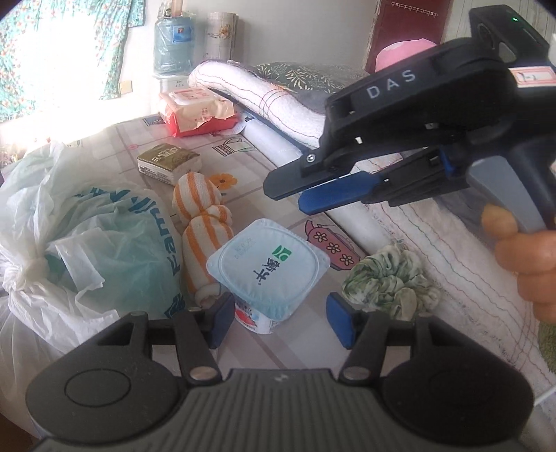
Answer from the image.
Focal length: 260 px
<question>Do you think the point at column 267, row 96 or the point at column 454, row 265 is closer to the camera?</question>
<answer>Closer: the point at column 454, row 265</answer>
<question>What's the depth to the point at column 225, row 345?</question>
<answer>I'd estimate 18.1 cm.</answer>
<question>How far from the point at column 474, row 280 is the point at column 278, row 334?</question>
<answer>Somewhere around 19.6 cm.</answer>
